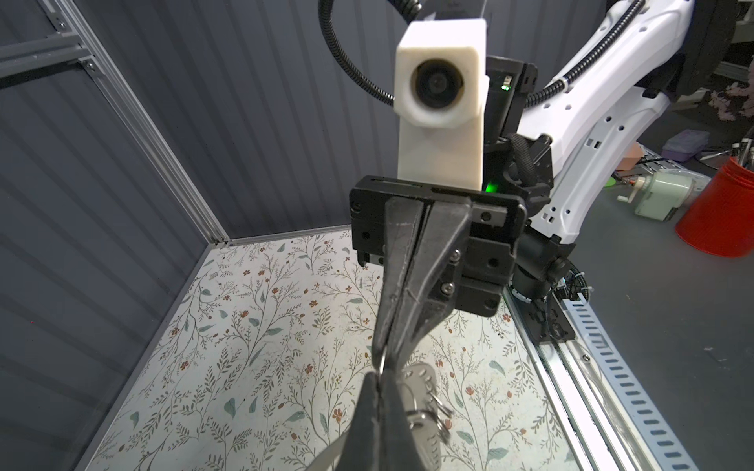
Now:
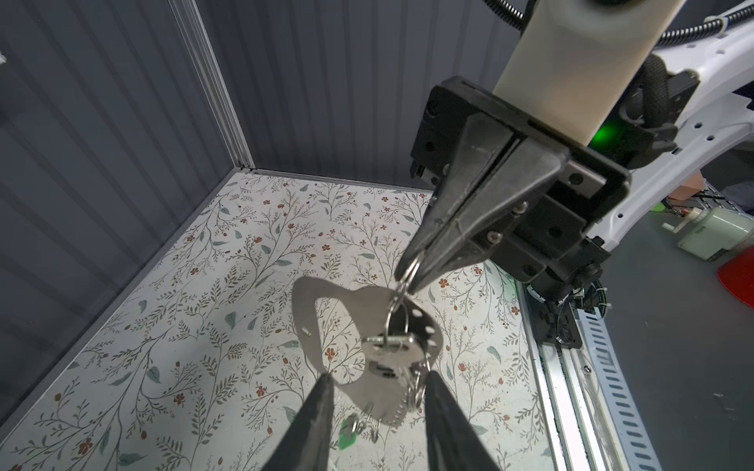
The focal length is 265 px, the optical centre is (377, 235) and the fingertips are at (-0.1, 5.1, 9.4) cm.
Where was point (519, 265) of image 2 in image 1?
[481, 302]
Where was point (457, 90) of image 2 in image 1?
[369, 186]
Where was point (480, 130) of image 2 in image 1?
[398, 209]
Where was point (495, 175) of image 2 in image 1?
[423, 239]
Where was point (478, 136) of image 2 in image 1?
[398, 214]
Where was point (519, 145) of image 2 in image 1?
[431, 209]
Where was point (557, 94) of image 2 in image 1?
[442, 164]
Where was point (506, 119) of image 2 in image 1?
[414, 194]
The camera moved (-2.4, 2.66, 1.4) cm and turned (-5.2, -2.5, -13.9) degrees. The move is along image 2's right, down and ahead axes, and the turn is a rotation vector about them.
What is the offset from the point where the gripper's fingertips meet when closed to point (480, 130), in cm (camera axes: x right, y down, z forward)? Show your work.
In image 1: (398, 209)
Lens distortion: small
Corrected for the turn = (398, 209) rotated by (5.2, 2.5, 13.9) degrees = (419, 192)
Parallax in y = 192 − 130 = 62 px
Pixels from centre = 192 − 235 = -43 px
Depth = (focal length × move down − pixels from centre × move ahead) / parallax = (265 × 2.66 − (-43) × 1.4) / 62 = (704.9 − (-60.2)) / 62 = 765.1 / 62 = 12.3 cm
Right of the camera ≈ 4.8 cm
Down from the camera ≈ -4.6 cm
From the fingertips = (right, down, depth) − fingertips = (4.8, -4.6, 12.3) − (-0.1, 5.1, 9.4) = (4.9, -9.7, 2.9) cm
Is that point where the fingertips would close? no
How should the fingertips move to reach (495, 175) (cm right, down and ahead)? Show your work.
In image 1: (423, 239)
Lens distortion: small, but non-square pixels can throw off triangulation
Depth by eye ≈ 10.9 cm
Right of the camera ≈ 4.9 cm
Down from the camera ≈ -2.3 cm
From the fingertips = (right, down, depth) − fingertips = (4.9, -2.3, 10.9) − (-0.1, 5.1, 9.4) = (5.0, -7.4, 1.5) cm
Is that point where the fingertips would close? no
